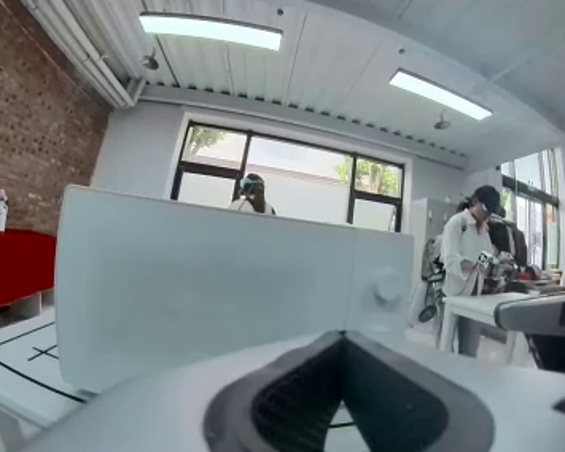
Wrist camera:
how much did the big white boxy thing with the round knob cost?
i can't tell what it cost from a photo.
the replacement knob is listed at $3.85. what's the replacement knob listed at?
it's listed at $3.85.
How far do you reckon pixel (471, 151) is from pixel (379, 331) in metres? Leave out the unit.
4.53
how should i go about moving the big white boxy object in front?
support it from underneath on both sides and don't pull on the round knob.
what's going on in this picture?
it's a wide-angle view of a bright room with a big white boxy object up close, one person behind it and another standing by a white table on the right.
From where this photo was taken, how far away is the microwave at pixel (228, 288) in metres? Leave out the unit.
0.27
